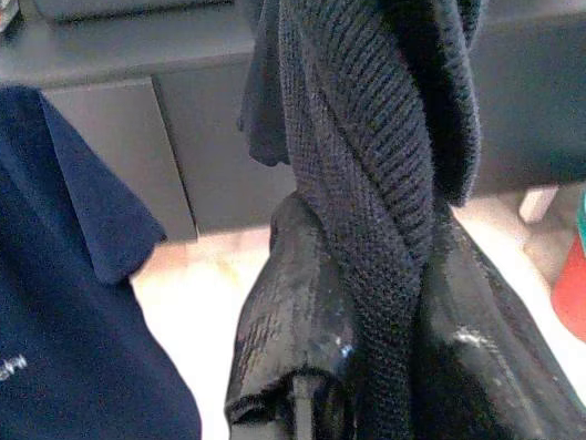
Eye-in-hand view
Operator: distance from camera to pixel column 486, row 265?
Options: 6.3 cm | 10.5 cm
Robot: 6.3 cm
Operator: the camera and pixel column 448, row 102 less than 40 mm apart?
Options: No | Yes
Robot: No
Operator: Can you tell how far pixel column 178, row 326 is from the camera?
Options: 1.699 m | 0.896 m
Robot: 0.896 m
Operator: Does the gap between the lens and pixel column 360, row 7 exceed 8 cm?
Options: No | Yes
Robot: No
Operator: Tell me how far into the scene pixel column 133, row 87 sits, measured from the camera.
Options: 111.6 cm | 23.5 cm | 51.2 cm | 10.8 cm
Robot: 51.2 cm
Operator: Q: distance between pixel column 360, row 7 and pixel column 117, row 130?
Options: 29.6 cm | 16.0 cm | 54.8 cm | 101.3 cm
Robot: 54.8 cm
